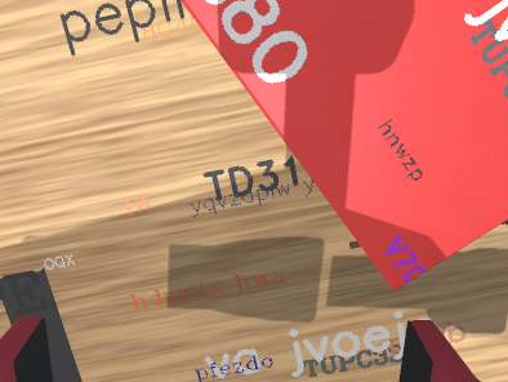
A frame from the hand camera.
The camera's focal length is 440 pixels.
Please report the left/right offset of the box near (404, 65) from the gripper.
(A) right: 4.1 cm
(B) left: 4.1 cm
A
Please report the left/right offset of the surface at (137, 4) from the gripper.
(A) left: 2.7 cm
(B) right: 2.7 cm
A
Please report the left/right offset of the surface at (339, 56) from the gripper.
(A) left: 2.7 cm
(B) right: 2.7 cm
B
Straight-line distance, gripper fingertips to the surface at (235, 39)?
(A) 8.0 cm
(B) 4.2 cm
A
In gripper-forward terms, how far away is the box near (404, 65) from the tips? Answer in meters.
0.007 m
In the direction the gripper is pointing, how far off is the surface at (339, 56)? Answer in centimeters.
0.7 cm
